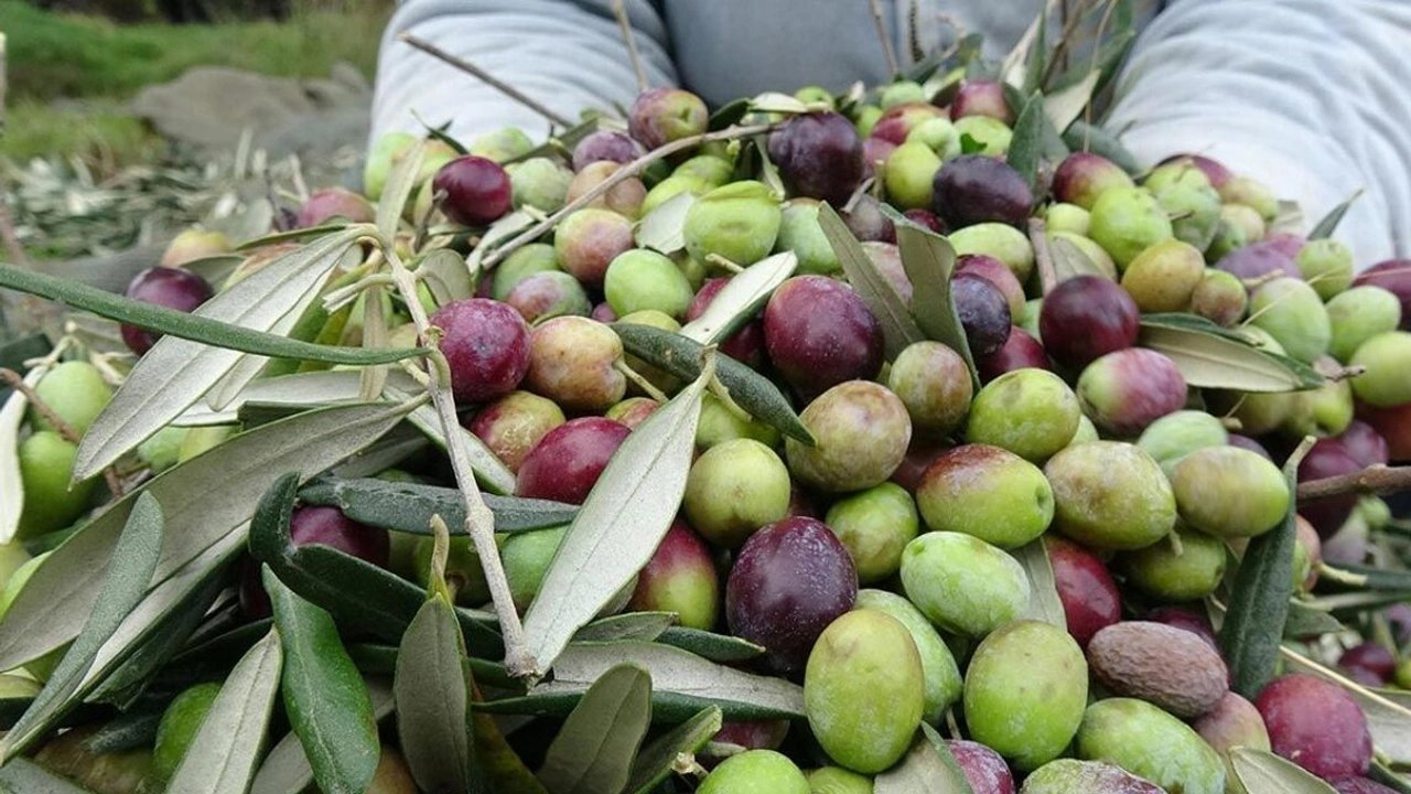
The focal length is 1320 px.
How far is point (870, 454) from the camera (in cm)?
20.3
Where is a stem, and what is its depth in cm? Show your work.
Position in the image: (464, 475)
Endpoints: (388, 242), (528, 674)
Size in the image = √((528 - 388)² + (674 - 242)²) = 454 px
Actual size ≈ 6.2 cm
Distance = focal length · actual size / size in the image = 1320 · 6.2 / 454 = 18.0 cm
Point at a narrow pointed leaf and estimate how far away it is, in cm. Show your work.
Position in the image: (201, 361)
Endpoints: (74, 465), (353, 234)
Size in the image = √((353 - 74)² + (465 - 234)²) = 362 px
Actual size ≈ 5.4 cm
Distance = focal length · actual size / size in the image = 1320 · 5.4 / 362 = 19.7 cm
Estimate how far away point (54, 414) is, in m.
0.244
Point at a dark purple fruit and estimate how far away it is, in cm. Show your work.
Position in the image: (789, 589)
Endpoints: (765, 662), (817, 521)
Size in the image = √((817 - 765)² + (662 - 521)²) = 150 px
Actual size ≈ 2.1 cm
Distance = focal length · actual size / size in the image = 1320 · 2.1 / 150 = 18.5 cm
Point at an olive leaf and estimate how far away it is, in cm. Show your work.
Position in the image: (668, 684)
Endpoints: (482, 704), (800, 693)
Size in the image = √((800 - 482)² + (704 - 693)²) = 318 px
Actual size ≈ 4.4 cm
Distance = focal length · actual size / size in the image = 1320 · 4.4 / 318 = 18.3 cm
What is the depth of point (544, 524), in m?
0.189
